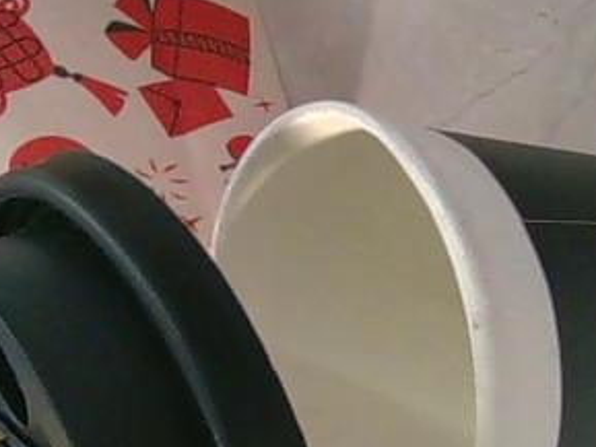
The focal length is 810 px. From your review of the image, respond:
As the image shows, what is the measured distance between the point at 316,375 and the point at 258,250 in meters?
0.03

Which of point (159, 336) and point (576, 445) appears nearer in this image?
point (159, 336)

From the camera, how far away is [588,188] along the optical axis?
13.4 cm

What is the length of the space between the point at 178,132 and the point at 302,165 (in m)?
0.17

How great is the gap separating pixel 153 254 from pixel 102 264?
1.5 centimetres

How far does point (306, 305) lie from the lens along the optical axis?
0.17 meters

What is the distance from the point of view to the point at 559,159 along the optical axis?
0.466ft

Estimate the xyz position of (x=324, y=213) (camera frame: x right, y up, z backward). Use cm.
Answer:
(0.5, 0.2, -16.7)

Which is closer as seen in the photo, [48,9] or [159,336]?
[159,336]

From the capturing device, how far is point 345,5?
1.052ft

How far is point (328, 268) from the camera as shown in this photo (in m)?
0.17

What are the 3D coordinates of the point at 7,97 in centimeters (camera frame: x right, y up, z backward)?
(-10.5, 4.5, -29.5)

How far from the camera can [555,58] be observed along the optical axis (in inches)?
9.11

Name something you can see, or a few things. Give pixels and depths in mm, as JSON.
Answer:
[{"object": "black lid", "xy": [122, 351], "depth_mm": 94}]

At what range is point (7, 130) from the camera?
0.948 feet

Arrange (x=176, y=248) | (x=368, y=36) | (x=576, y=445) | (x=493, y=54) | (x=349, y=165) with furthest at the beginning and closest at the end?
1. (x=368, y=36)
2. (x=493, y=54)
3. (x=349, y=165)
4. (x=576, y=445)
5. (x=176, y=248)

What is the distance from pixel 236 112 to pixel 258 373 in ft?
0.87

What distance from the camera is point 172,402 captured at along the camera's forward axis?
0.09 metres
